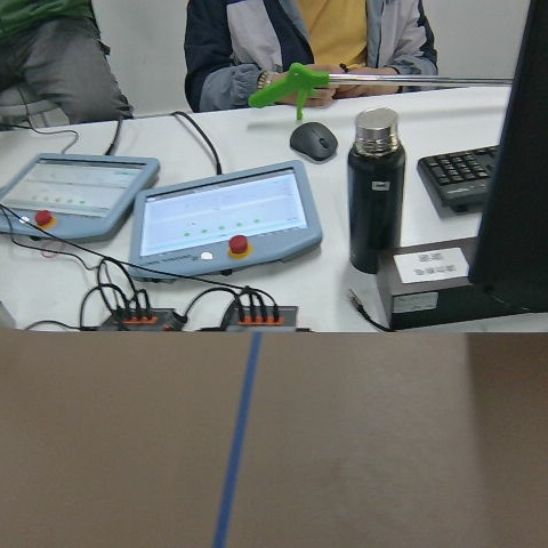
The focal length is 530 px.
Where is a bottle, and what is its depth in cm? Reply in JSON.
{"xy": [377, 156], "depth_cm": 58.8}
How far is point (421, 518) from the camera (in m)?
0.410
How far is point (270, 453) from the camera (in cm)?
45.8
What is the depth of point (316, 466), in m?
0.447
